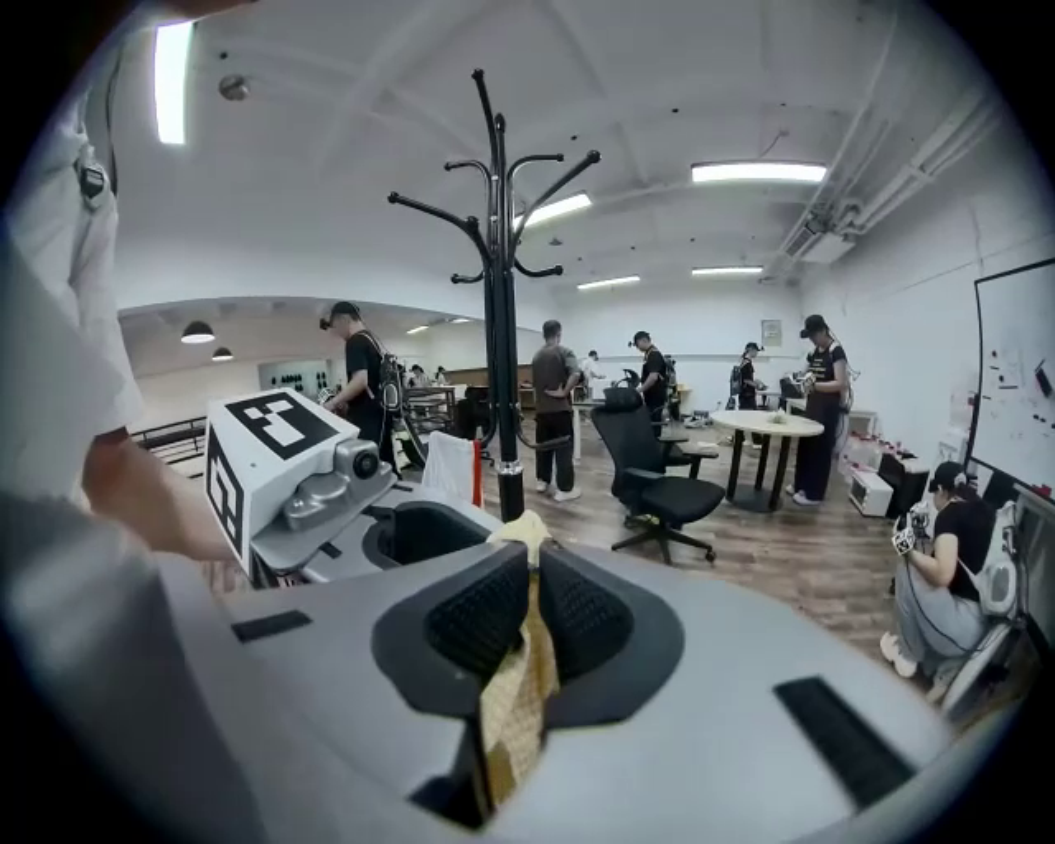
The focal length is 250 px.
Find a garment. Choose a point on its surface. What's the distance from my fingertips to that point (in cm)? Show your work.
Where the fingertips would meet: pixel (519, 538), depth ≈ 10.7 cm
Garment: pixel (554, 361), depth ≈ 198.4 cm
Ahead = object depth - fingertip depth = 198.4 - 10.7 = 187.7 cm
Right of the fingertips ≈ 16.7 cm
Down from the fingertips ≈ -53.4 cm
Distance = √(ahead² + right² + down²) = √(187.7² + 16.7² + (-53.4)²) = 195.9 cm
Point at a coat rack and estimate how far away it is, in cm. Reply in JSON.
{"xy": [497, 251], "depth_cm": 38.9}
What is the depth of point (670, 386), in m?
2.790
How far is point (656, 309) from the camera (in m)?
4.808
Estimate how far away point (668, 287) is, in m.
4.570
